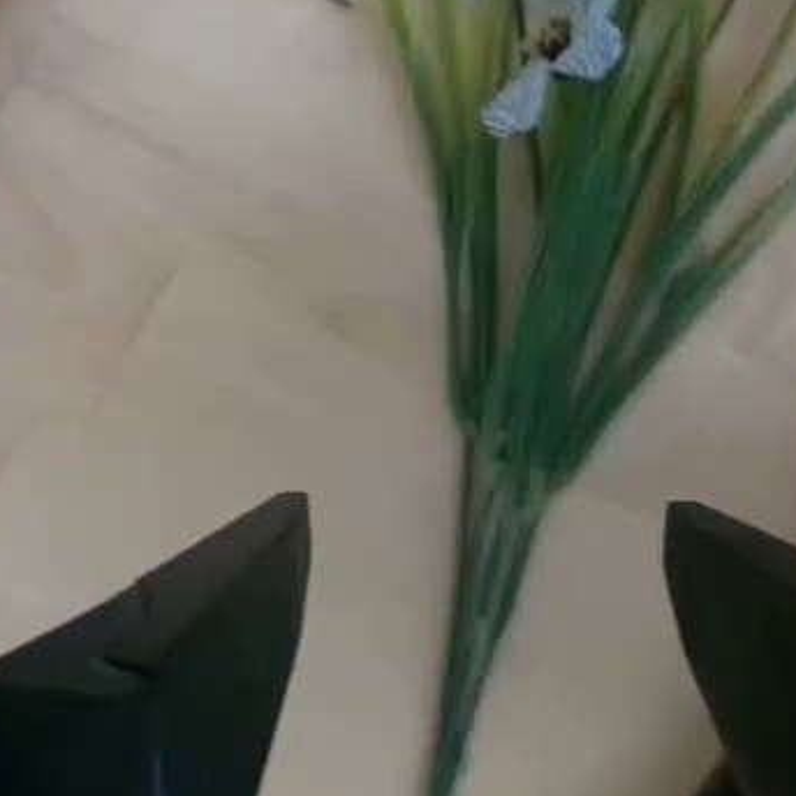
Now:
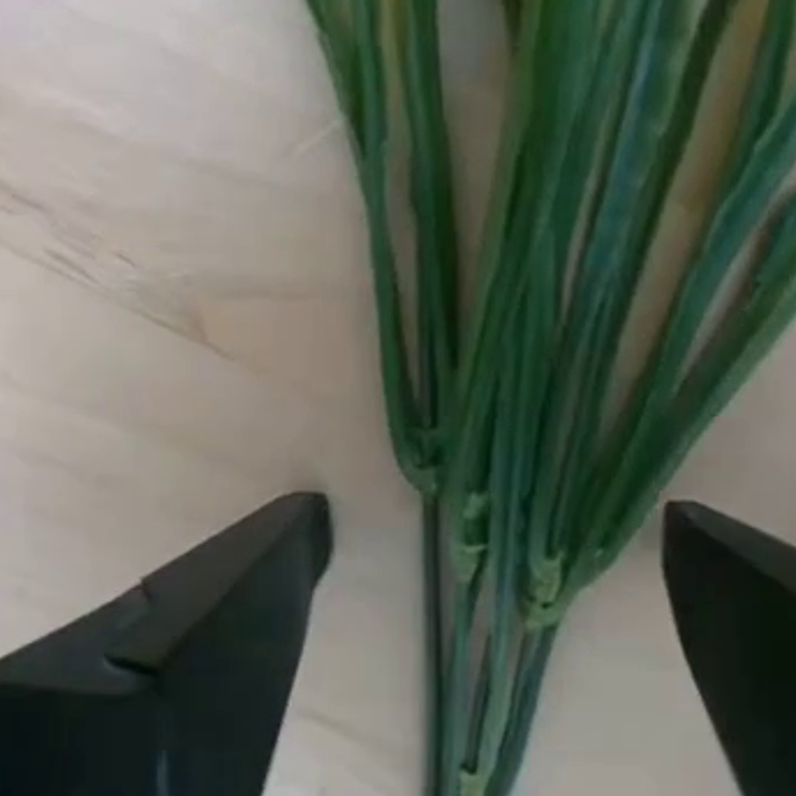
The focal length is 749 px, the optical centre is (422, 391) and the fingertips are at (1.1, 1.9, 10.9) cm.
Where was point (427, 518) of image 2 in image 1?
[466, 449]
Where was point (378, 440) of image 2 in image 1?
[441, 401]
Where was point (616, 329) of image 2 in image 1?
[582, 340]
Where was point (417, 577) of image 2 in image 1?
[456, 484]
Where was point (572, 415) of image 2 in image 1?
[556, 389]
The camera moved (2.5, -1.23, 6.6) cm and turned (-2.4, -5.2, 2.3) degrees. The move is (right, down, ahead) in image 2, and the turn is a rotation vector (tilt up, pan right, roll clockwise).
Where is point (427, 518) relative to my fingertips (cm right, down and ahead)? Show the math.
Match in image 1: (466, 449)
Lens distortion: small
Without the rotation = (466, 449) rotated by (2.4, 5.2, -2.3) degrees = (536, 415)
Shift in x = 536 - 427 = 109 px
Pixels from centre = 536 - 422 = 114 px
Depth = (focal length · move right - pixels from centre · move ahead) / shift = (749 · 2.5 - 114 · 6.6) / 109 = (1872.5 - 752.4) / 109 = 1120.1 / 109 = 10.3 cm
Right of the camera = (x - centre x) · depth / focal length = (427 - 422) · 10.3 / 749 = 0.1 cm
Down from the camera = (y - centre y) · depth / focal length = (518 - 391) · 10.3 / 749 = 1.7 cm
Offset = (right, down, depth) - fingertips = (0.1, 1.7, 10.3) - (1.1, 1.9, 10.9) = (-1.0, -0.2, -0.6) cm
Between the fingers? yes
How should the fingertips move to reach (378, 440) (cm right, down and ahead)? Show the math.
Match in image 1: (441, 401)
Lens distortion: small
Without the rotation = (441, 401) rotated by (2.4, 5.2, -2.3) degrees = (509, 367)
Shift in x = 509 - 378 = 131 px
Pixels from centre = 509 - 422 = 87 px
Depth = (focal length · move right - pixels from centre · move ahead) / shift = (749 · 2.5 - 87 · 6.6) / 131 = (1872.5 - 574.2) / 131 = 1298.3 / 131 = 9.9 cm
Right of the camera = (x - centre x) · depth / focal length = (378 - 422) · 9.9 / 749 = -0.6 cm
Down from the camera = (y - centre y) · depth / focal length = (440 - 391) · 9.9 / 749 = 0.6 cm
Offset = (right, down, depth) - fingertips = (-0.6, 0.6, 9.9) - (1.1, 1.9, 10.9) = (-1.7, -1.3, -1.0) cm
Between the fingers? maybe
